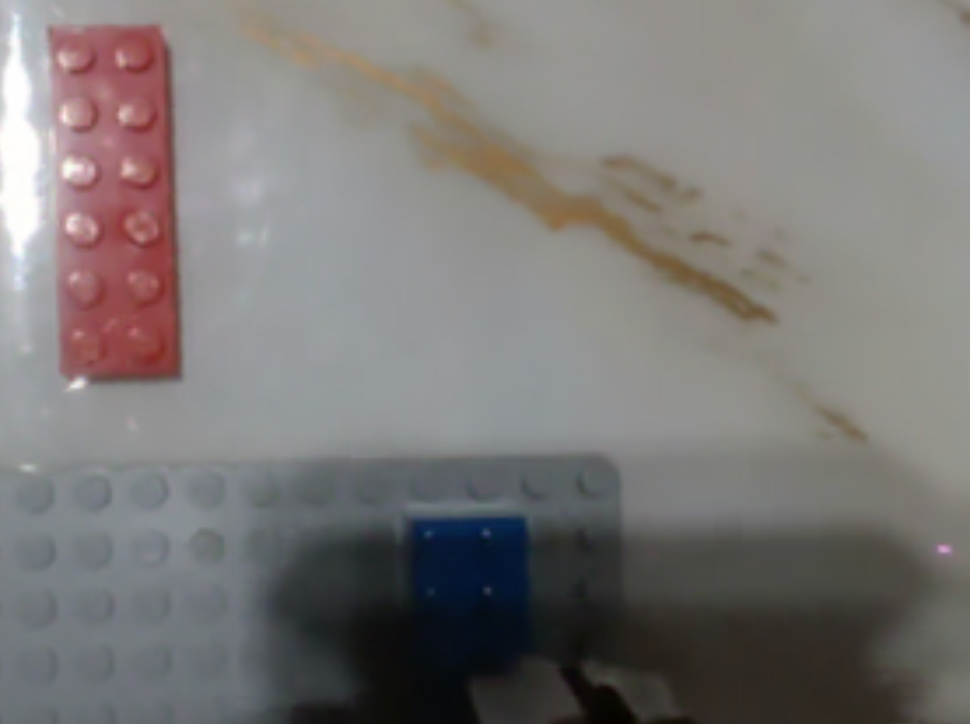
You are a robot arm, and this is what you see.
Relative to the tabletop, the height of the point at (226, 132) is 0.0 in.
